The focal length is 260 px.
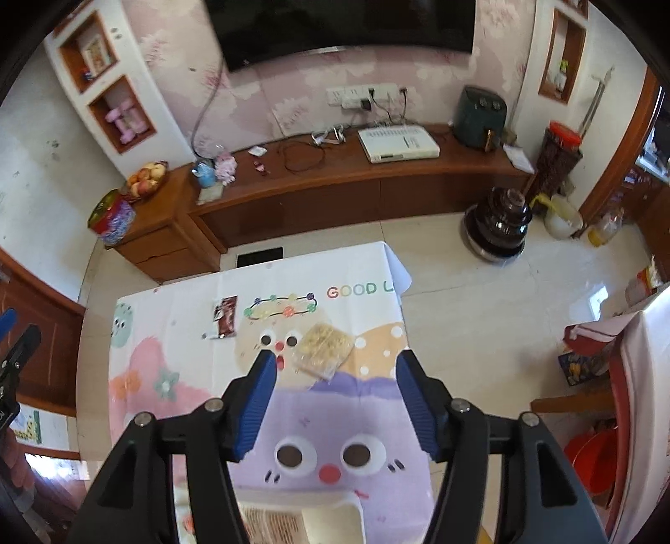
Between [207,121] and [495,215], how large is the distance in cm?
144.3

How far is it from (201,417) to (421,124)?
1.465m

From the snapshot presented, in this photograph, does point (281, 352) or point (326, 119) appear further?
point (326, 119)

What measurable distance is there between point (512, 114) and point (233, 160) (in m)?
1.549

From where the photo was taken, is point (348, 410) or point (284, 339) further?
point (284, 339)

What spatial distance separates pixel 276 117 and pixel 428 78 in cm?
77.9

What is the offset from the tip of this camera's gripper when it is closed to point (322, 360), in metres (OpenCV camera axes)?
(-0.020, 0.068, 0.227)

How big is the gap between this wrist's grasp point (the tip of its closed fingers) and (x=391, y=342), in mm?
266

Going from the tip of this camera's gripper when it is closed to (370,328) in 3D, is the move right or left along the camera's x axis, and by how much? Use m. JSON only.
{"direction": "right", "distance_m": 0.052}

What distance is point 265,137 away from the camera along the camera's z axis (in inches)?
44.39

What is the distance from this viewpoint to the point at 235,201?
100.6 cm

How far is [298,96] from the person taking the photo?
94.5 centimetres

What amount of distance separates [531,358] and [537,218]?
90.5 cm

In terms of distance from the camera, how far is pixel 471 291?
1.084 metres

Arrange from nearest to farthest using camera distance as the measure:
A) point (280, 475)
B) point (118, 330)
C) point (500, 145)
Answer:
1. point (280, 475)
2. point (118, 330)
3. point (500, 145)

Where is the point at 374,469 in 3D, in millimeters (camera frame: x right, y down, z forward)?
(56, 262, 299)

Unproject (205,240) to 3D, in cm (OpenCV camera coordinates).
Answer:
(-66.0, -24.0, 116.1)

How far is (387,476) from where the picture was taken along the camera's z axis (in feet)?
0.955

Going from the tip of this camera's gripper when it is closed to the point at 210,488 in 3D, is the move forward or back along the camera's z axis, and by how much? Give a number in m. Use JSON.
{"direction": "back", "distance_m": 0.086}

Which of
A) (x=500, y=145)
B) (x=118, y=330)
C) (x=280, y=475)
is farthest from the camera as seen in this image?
(x=500, y=145)

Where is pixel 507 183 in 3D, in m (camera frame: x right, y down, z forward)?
(0.878, -0.533, 1.012)

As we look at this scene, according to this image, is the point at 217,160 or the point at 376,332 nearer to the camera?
the point at 376,332

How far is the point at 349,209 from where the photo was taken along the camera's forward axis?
1.175 metres

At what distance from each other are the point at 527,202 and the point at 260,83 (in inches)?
59.26

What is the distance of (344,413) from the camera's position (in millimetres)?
341

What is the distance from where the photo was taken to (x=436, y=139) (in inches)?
40.83

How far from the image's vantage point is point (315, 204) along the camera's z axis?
1107mm
